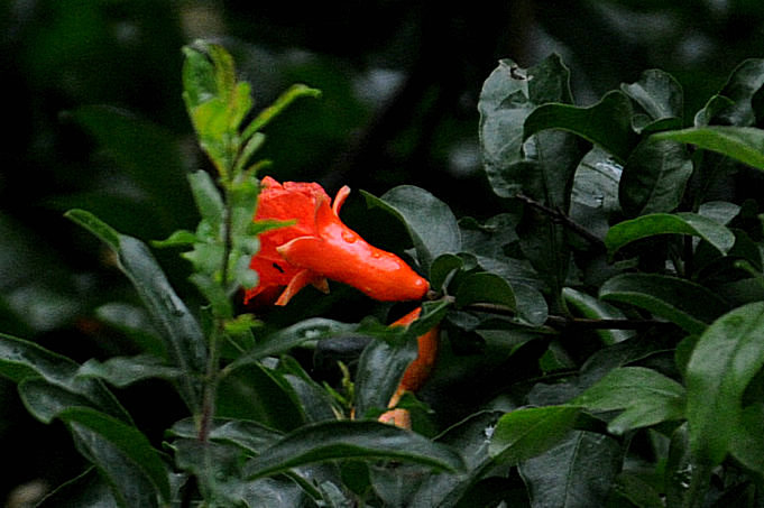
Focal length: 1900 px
The dark green leaf @ <351, 448> or the curved flower tube @ <321, 249>, farther from camera?
A. the curved flower tube B. the dark green leaf
A
Would you say the thin twig @ <563, 221> lies more than 30 inches from where the camera is?
A. Yes B. No
B
Could you check which is nearer to the camera, the surface at <762, 349> or the surface at <436, 218>?
A. the surface at <436, 218> B. the surface at <762, 349>
B
How far do you reckon the surface at <626, 258> is from the curved flower tube @ <321, 249>?
A. 3.3 inches B. 1.6 inches
A
